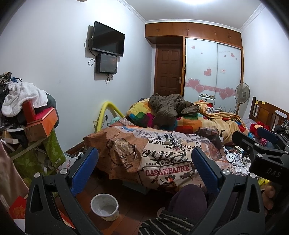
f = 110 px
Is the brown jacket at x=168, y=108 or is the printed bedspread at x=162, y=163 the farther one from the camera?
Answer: The brown jacket
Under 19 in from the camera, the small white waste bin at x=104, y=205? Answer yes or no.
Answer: No
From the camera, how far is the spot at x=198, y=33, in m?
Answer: Approx. 1.843 m
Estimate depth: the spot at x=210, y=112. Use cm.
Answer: Approx. 109.2 cm
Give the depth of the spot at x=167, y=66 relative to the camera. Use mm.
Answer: Approx. 2999 mm
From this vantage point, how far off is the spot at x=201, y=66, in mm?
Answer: Approx. 2119 mm
